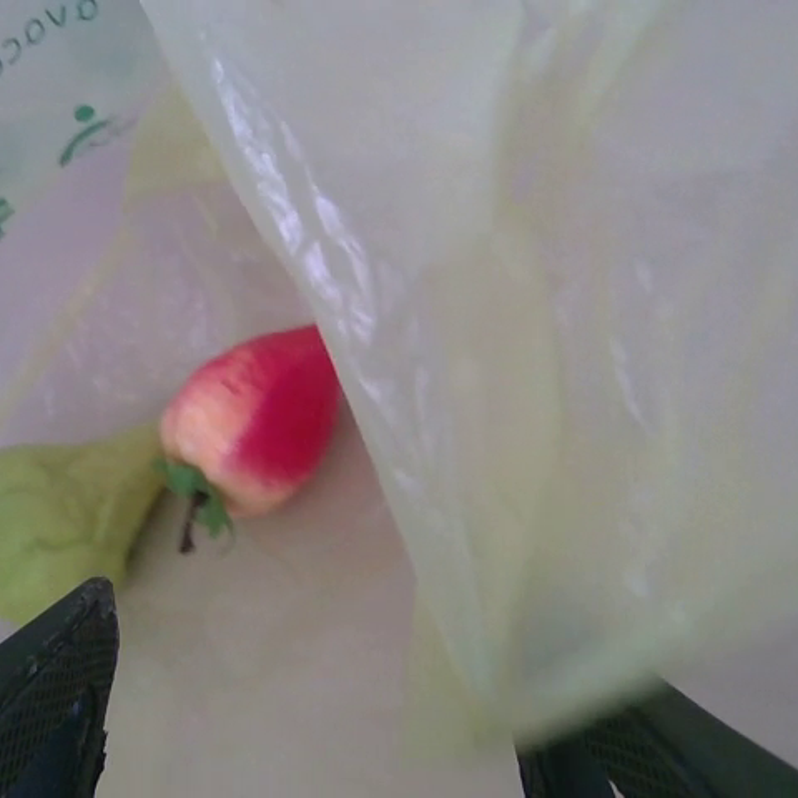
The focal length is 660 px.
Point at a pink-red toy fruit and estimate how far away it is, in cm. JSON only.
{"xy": [255, 414], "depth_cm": 20.5}
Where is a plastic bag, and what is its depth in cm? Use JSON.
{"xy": [579, 333], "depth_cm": 22.4}
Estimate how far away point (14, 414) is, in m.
0.300
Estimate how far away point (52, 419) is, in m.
0.290
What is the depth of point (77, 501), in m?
0.218
